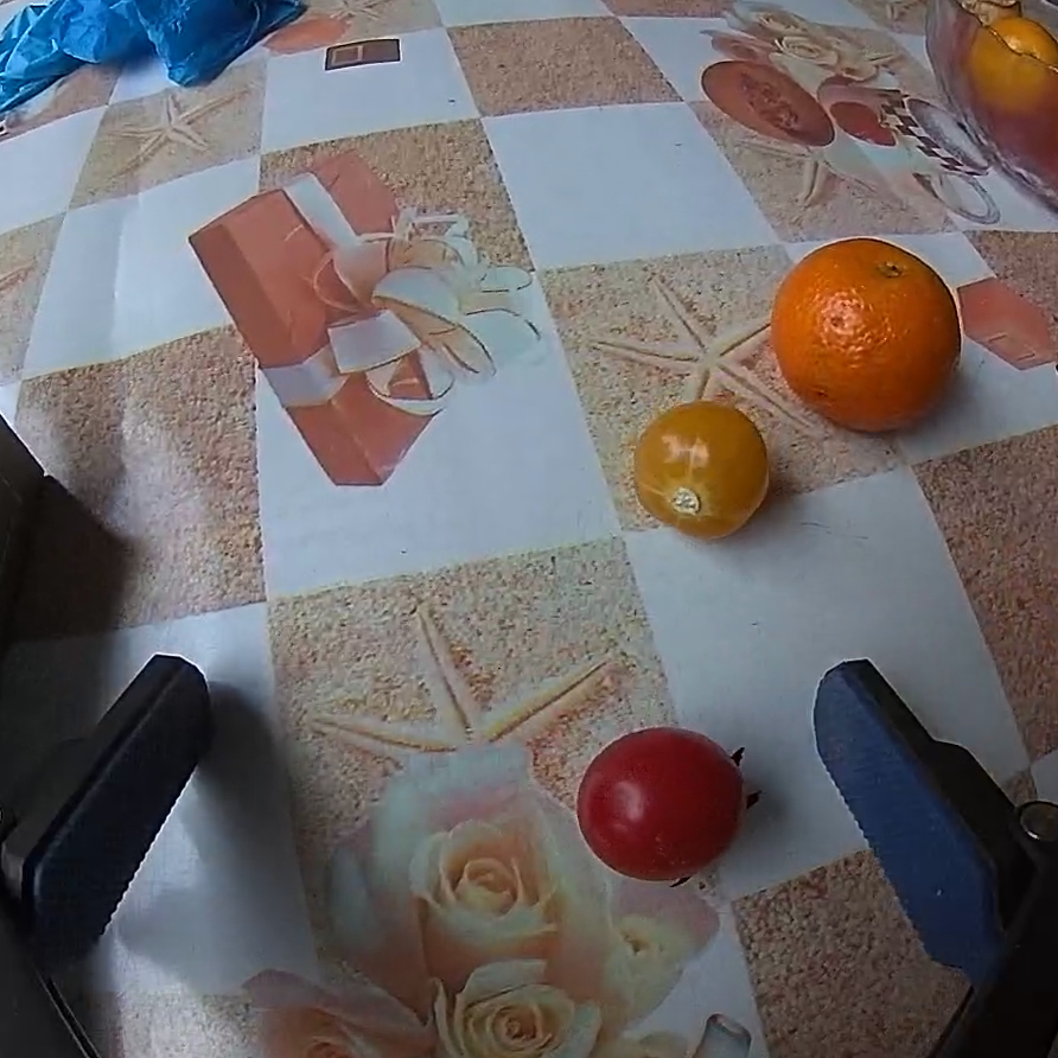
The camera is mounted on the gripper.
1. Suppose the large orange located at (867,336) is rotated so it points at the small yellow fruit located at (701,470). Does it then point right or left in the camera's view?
left
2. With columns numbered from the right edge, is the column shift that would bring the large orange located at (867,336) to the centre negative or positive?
positive
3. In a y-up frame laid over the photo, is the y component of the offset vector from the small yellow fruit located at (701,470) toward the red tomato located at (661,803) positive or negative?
negative
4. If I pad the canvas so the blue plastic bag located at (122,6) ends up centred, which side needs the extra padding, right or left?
left
